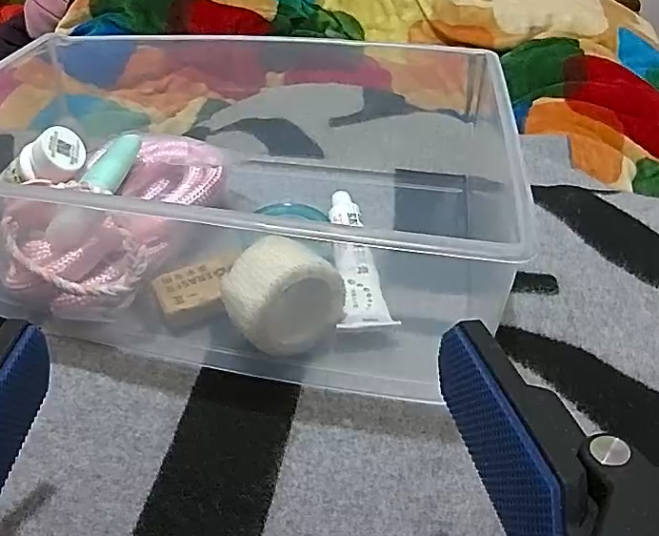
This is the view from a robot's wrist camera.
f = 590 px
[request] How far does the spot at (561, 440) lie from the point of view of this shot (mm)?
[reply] 84 millimeters
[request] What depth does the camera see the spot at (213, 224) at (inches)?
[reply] 6.4 inches
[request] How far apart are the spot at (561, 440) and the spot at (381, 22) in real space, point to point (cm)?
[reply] 79.9 centimeters
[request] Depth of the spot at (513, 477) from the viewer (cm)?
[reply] 8.7 centimeters
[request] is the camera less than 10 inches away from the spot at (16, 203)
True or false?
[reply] true
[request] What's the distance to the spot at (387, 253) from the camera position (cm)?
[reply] 16.1 centimeters
